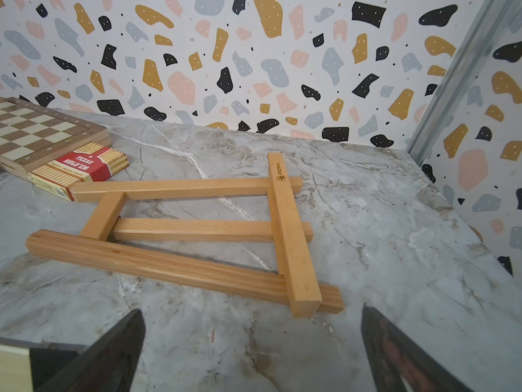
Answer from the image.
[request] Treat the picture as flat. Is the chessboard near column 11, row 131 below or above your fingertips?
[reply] above
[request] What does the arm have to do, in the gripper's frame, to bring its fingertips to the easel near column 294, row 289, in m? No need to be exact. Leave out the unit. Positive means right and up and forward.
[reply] 0.03, -0.04, 0.05
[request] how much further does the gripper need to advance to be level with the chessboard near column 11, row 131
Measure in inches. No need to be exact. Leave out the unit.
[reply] 10
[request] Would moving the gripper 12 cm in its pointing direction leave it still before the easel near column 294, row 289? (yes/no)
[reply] no
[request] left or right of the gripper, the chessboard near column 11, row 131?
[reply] left
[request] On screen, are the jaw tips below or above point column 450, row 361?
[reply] above
